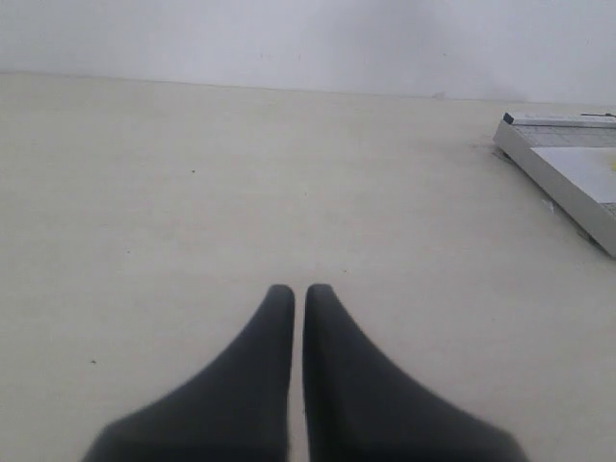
In this image, the depth of pixel <498, 393> is roughly 315 mm.
Comparing pixel <379, 46> with pixel <253, 411>, the object at greater depth is pixel <379, 46>.
In camera coordinates, pixel <229, 182> has a depth of 483 mm.
When pixel <92, 299> and pixel <222, 56> are compared by camera distance, the farther is pixel <222, 56>.
Looking through the camera, pixel <387, 266> is about 405 mm away.
The estimated distance from pixel <222, 56> to pixel <92, 299> is 398 mm.
